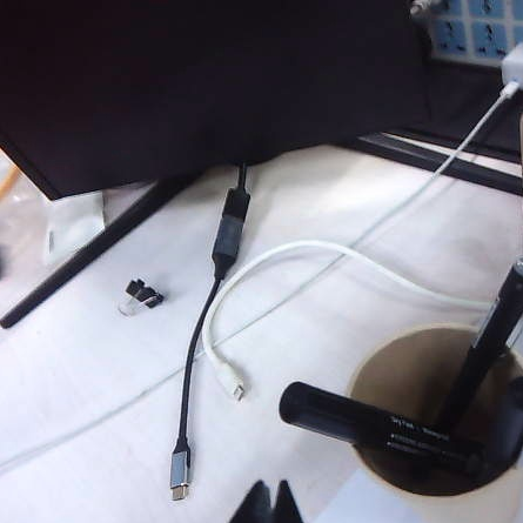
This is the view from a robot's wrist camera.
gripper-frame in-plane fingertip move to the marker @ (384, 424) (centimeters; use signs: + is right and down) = [+3, +7]
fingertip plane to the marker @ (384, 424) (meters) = 0.08
